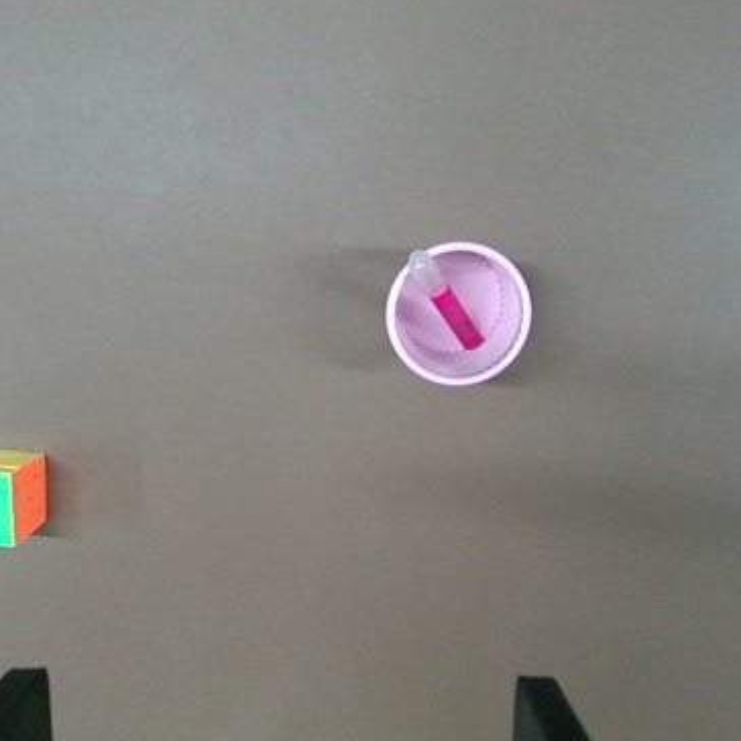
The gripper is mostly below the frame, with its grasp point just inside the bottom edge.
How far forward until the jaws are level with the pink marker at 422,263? 32 centimetres
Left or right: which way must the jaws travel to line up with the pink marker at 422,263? Right
